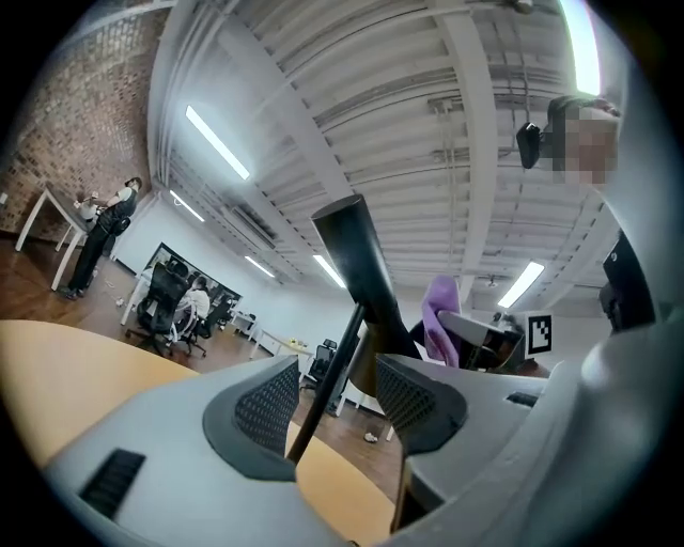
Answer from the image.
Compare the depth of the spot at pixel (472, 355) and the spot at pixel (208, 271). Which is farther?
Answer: the spot at pixel (208, 271)
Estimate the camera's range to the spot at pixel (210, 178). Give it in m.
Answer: 2.58 m
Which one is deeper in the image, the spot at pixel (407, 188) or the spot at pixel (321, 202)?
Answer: the spot at pixel (321, 202)
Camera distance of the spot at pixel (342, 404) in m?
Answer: 2.24 m
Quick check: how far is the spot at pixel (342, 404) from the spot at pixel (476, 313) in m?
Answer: 2.94 m
